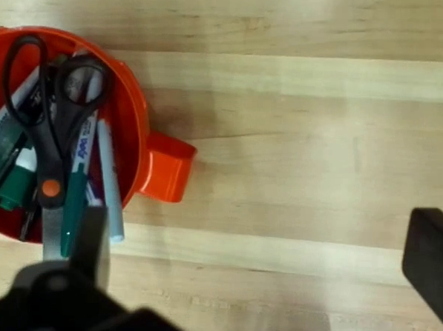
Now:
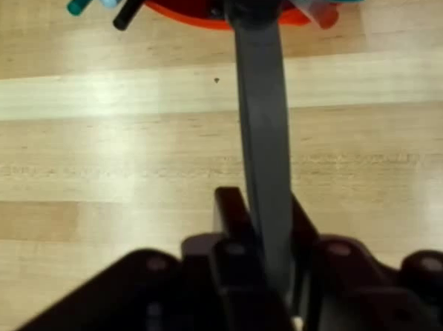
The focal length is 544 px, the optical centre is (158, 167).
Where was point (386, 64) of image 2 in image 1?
[153, 233]
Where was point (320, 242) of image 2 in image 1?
on the gripper
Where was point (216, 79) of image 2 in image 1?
hidden
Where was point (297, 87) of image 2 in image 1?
hidden
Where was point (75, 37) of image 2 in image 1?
out of view
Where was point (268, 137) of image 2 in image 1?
moved
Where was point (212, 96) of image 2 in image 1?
hidden
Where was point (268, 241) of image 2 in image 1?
on the gripper
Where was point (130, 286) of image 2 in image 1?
on the gripper
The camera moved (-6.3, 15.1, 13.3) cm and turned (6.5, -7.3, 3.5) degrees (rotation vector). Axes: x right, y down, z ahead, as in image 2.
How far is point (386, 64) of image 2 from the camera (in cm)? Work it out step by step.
Match in image 1: (153, 233)
Lens distortion: small
With the camera's turn undone = (153, 233) rotated by (-6.5, 7.3, -3.5) degrees = (229, 296)
Disparity in y = 296 - 64 = 232 px
Pixels from centre = 296 - 167 = 129 px
Depth = (focal length * move down - pixels from centre * move ahead) / disparity = (544 * 15.1 - 129 * 13.3) / 232 = (8214.4 - 1715.7) / 232 = 6498.7 / 232 = 28.0 cm
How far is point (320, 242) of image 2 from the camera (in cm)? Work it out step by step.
Match in image 1: it moves with the camera, so can't triangulate
Depth by eye ≈ 13.1 cm
